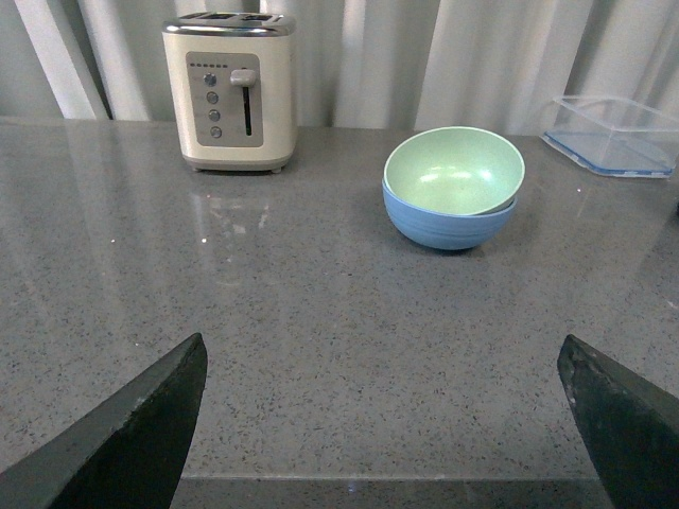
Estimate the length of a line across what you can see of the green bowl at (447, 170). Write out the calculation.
Actual size ≈ 13.2 cm
Opposite edges: (384, 171), (524, 171)
Size in the image = 524 − 384 = 140 px
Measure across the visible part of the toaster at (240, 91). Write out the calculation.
Actual size ≈ 14.5 cm
Opposite edges: (172, 93), (293, 91)
Size in the image = √((293 − 172)² + (93 − 91)²) = 121 px
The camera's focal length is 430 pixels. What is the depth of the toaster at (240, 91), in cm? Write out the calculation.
Depth = focal length × actual size / size in the image = 430 × 14.5 / 121 = 51.5 cm
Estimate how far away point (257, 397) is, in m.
0.268
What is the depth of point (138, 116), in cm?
76.5
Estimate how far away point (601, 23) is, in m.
0.722
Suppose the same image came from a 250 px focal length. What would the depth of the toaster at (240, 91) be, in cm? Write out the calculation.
Depth = focal length × actual size / size in the image = 250 × 14.5 / 121 = 30.0 cm
